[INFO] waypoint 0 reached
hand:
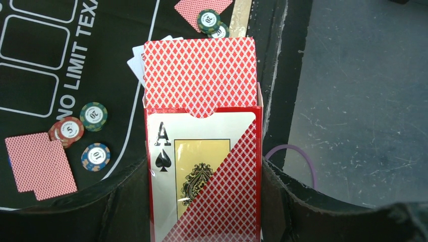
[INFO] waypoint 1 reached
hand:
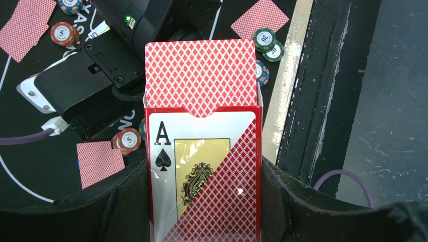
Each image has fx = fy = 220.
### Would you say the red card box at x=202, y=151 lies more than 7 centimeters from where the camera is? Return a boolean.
True

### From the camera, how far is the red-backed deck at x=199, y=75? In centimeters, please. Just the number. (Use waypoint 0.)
11.8

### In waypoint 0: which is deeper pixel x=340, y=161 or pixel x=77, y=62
pixel x=340, y=161

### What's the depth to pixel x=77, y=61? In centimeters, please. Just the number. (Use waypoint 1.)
17.2

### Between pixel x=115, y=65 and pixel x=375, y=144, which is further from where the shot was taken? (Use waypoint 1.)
pixel x=375, y=144

